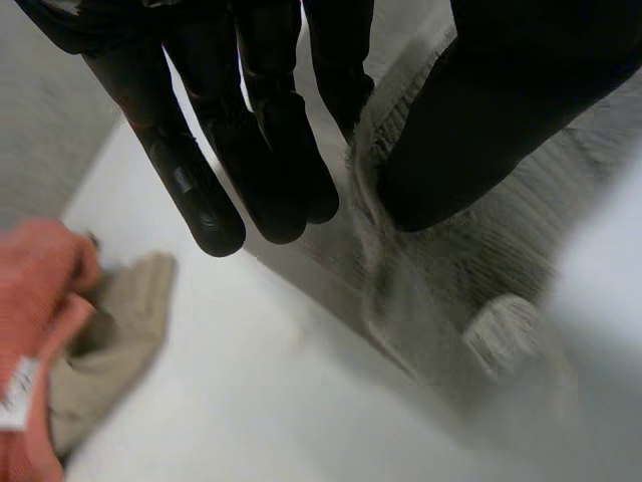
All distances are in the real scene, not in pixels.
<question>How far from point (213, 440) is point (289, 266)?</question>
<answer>approx. 0.115 m</answer>
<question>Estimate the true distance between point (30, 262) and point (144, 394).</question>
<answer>approx. 0.166 m</answer>
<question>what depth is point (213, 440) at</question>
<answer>approx. 0.235 m</answer>
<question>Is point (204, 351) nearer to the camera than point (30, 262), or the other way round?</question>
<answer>point (204, 351)</answer>
